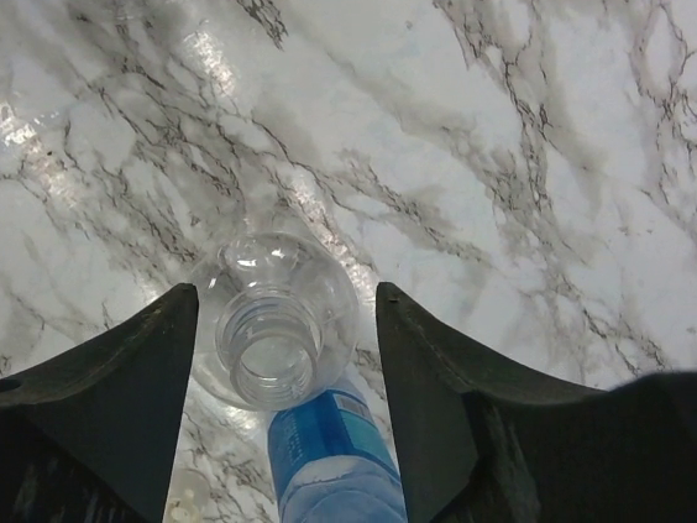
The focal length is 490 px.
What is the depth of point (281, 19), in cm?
29.0
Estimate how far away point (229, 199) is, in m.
0.304
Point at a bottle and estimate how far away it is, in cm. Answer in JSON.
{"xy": [333, 467], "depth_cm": 21.8}
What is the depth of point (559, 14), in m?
0.311
